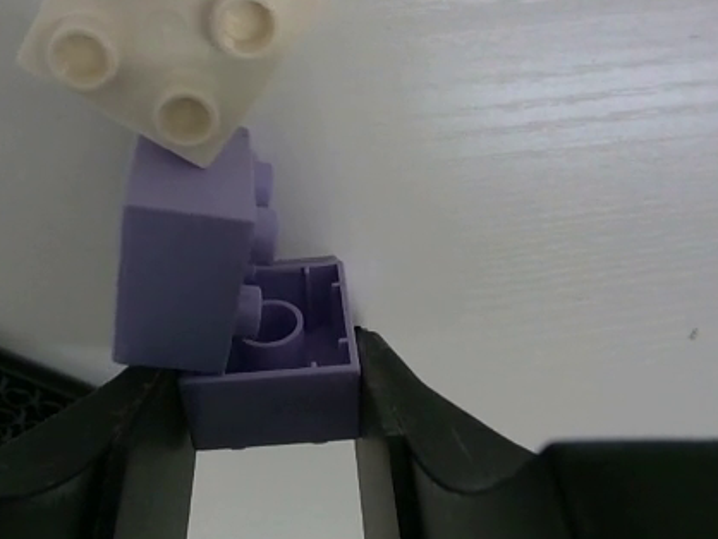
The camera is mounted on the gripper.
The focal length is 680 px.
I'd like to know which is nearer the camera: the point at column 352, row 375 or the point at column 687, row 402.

point at column 352, row 375

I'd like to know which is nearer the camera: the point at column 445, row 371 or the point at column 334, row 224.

point at column 334, row 224

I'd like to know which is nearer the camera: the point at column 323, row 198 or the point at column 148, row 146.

point at column 148, row 146

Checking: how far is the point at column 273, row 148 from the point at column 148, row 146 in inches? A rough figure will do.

1

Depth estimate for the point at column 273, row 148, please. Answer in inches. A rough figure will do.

5

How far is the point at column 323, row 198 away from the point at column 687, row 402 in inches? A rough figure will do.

5

